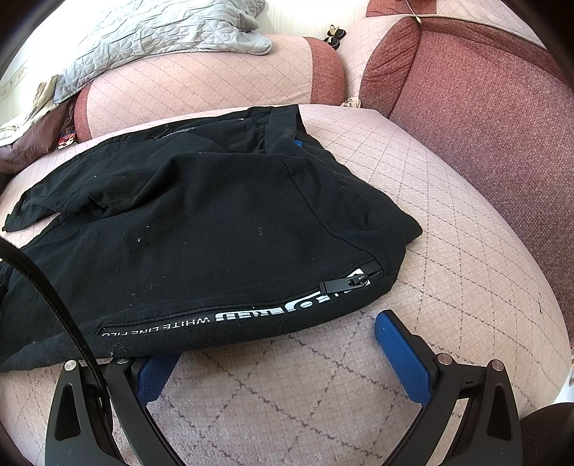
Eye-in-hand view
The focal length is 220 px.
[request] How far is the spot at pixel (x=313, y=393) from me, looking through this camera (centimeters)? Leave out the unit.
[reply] 8.2
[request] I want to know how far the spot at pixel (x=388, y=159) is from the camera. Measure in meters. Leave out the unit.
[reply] 0.254
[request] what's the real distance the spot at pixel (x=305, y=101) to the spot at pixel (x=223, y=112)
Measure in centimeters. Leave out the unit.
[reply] 21.1
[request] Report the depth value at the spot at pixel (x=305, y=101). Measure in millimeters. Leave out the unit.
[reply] 460
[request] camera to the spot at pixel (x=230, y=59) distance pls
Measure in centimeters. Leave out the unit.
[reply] 36.3
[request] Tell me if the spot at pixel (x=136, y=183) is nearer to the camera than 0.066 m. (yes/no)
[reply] no
